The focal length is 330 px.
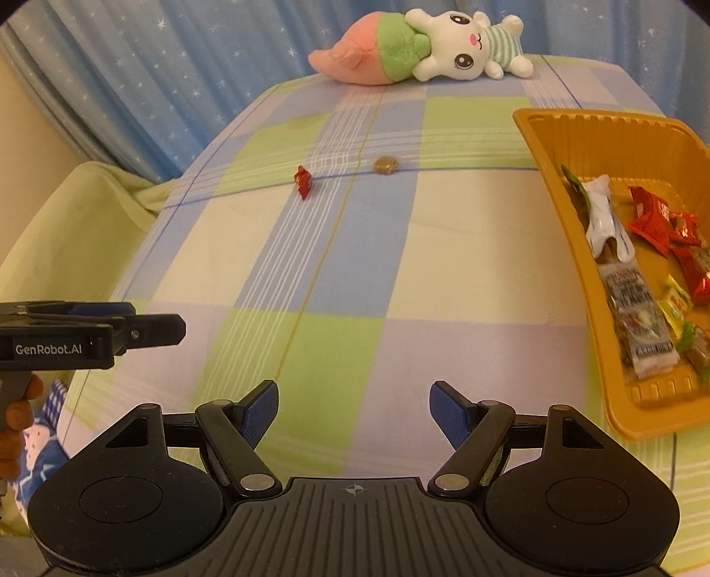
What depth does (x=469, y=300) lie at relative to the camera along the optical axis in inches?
8.99

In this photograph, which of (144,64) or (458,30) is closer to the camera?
(458,30)

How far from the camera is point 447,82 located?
0.42 meters

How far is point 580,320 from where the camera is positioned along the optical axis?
19.1 centimetres

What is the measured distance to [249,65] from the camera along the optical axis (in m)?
0.67

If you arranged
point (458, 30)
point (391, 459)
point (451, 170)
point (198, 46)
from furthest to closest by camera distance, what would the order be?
point (198, 46) → point (458, 30) → point (451, 170) → point (391, 459)

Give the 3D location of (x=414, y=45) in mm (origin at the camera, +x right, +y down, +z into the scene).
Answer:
(90, -388, 376)

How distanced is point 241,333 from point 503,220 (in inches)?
9.66

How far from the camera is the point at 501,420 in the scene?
0.266 feet

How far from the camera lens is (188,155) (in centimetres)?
102.8

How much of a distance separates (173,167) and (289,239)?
1088 millimetres

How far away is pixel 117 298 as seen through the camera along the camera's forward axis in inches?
15.50

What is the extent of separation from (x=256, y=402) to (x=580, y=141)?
32.6 centimetres

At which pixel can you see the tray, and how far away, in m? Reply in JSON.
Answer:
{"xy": [550, 138], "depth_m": 0.233}

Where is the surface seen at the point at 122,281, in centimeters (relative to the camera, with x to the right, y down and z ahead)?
(-34.5, -3.9, 41.1)

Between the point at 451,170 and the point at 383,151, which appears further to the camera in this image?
the point at 383,151

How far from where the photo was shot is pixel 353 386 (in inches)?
8.78

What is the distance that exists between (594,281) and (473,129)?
27.6 centimetres
